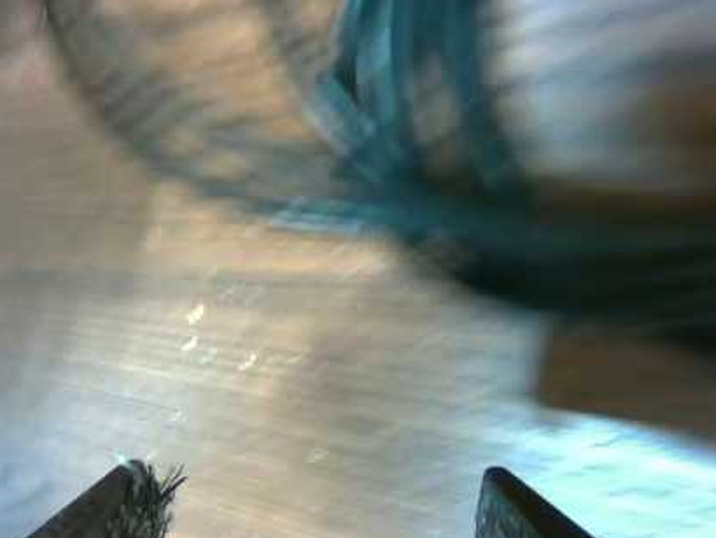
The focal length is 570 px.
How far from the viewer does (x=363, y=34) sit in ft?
0.347

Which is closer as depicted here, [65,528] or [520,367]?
[65,528]

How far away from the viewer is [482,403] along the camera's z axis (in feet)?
0.379

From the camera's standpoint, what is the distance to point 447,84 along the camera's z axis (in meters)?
0.101

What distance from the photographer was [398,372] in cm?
12.3

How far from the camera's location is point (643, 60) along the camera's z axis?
0.284 feet

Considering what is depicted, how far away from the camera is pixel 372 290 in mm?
120

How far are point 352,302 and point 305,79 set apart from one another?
4.7 cm

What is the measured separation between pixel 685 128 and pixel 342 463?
101 millimetres

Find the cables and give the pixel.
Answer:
(610, 235)

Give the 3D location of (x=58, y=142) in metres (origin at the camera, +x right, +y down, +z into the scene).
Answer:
(-0.085, -0.036, 0.157)

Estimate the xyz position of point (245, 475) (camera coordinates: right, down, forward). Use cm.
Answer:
(-3.2, 5.9, 15.8)

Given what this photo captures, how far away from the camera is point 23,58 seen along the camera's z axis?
0.154 meters

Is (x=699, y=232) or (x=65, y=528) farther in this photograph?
(x=699, y=232)

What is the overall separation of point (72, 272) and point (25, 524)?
151mm

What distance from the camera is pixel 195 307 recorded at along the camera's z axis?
0.488 ft

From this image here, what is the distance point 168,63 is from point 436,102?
2.59 inches

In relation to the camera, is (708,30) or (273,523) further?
(273,523)
